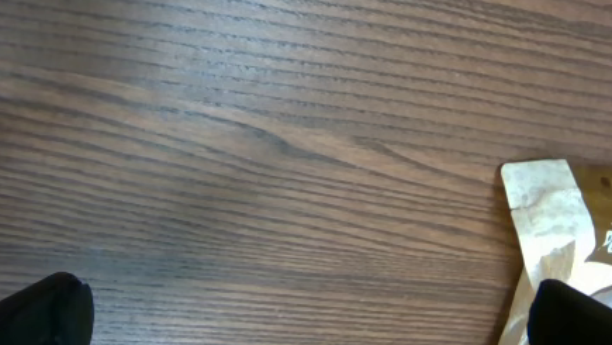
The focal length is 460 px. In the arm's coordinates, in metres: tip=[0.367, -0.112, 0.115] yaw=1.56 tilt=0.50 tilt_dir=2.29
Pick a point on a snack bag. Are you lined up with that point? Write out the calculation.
Snack bag: pixel (588, 209)
Where the gripper would land: (201, 179)
Offset right in the picture ≈ 0.211 m
Offset up in the picture ≈ -0.026 m
Picture right, in the arm's axes = (cos(yaw), sin(yaw)) = (cos(1.56), sin(1.56)) = (0.011, 1.000)
Picture up, in the arm's axes = (-sin(yaw), cos(yaw)) = (-1.000, 0.011)
Move = offset right · picture right + offset up · picture up = 0.211 · (0.011, 1.000) + (-0.026) · (-1.000, 0.011) = (0.028, 0.211) m
Goal = tip + move = (0.367, -0.112) + (0.028, 0.211) = (0.395, 0.099) m
Distance to move = √(0.028² + 0.211²) = 0.213 m
Lined up (within 0.02 m)? 0.213 ≥ 0.02, so no
